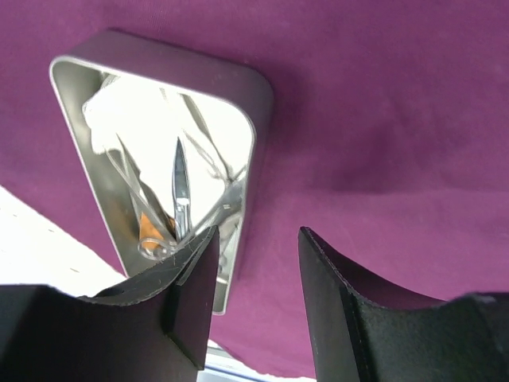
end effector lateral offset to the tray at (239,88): 0.6 cm to the left
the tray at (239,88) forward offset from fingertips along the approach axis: 2.2 cm
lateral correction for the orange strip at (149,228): 7.9 cm to the left
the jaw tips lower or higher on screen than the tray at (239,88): lower
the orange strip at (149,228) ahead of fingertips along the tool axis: 4.5 cm
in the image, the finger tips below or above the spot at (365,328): above
